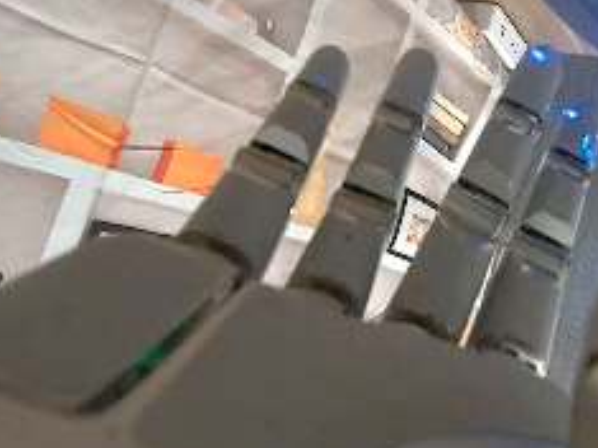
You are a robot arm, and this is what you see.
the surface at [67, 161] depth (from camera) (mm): 534
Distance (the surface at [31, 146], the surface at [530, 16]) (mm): 670
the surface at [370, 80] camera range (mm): 730
